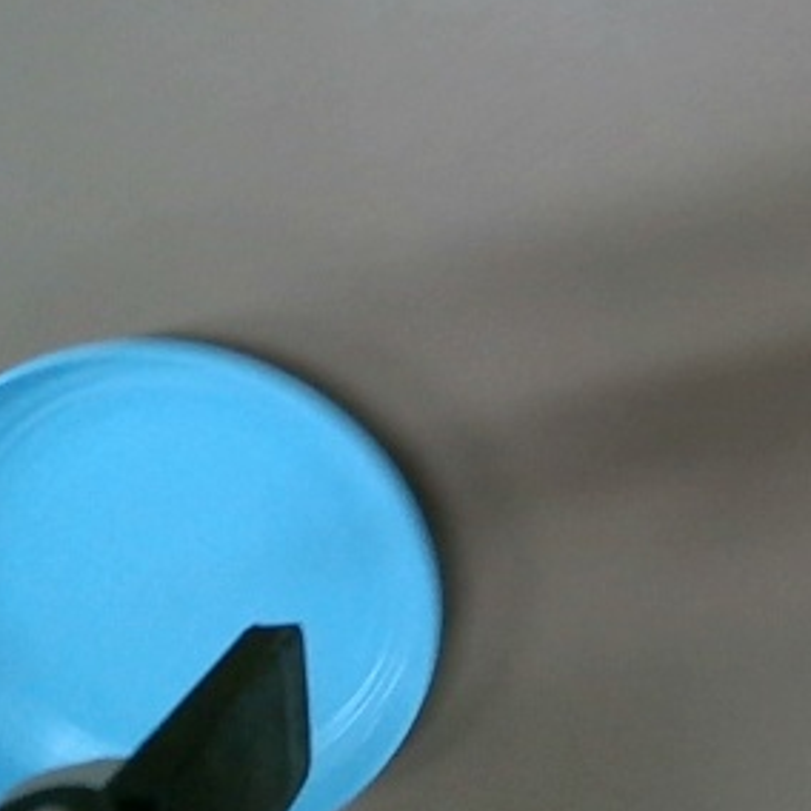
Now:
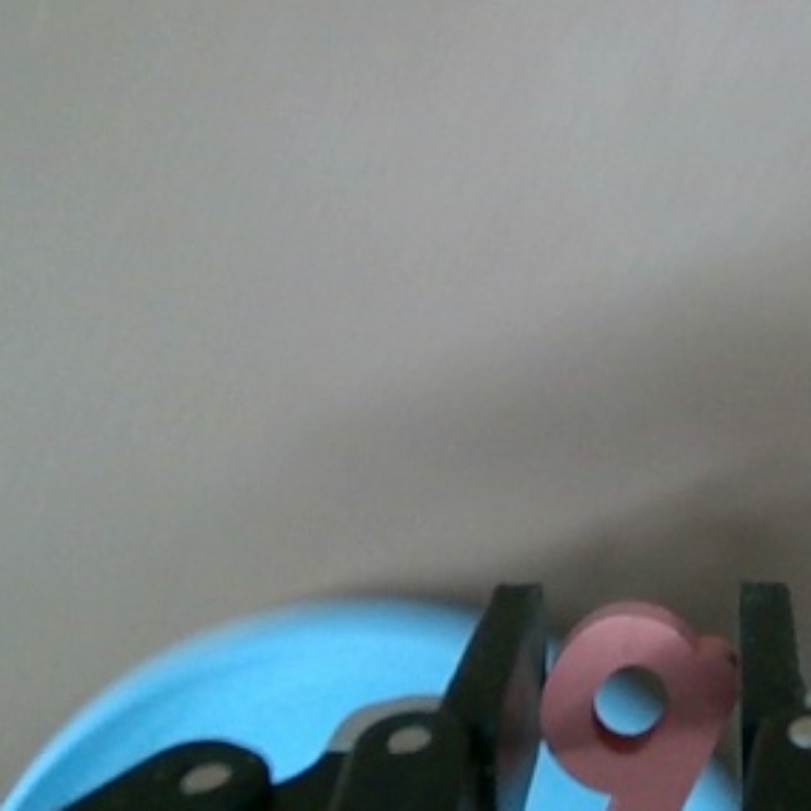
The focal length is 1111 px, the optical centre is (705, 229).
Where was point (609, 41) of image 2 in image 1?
out of view
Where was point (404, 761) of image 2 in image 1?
on the gripper
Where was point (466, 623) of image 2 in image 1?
[248, 349]
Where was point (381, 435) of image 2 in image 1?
[197, 220]
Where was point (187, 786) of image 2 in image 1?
on the gripper
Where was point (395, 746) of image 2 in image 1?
on the gripper
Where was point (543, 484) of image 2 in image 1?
[308, 263]
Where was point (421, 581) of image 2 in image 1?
[220, 320]
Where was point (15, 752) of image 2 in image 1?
out of view
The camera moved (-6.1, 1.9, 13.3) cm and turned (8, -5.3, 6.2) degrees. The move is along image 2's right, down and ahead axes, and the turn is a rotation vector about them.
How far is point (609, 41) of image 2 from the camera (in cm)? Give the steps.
Same point in image 1: out of view, so can't triangulate
Depth by eye ≈ 26.5 cm
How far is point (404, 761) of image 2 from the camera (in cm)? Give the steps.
Same point in image 1: it moves with the camera, so can't triangulate
Depth by eye ≈ 11.3 cm
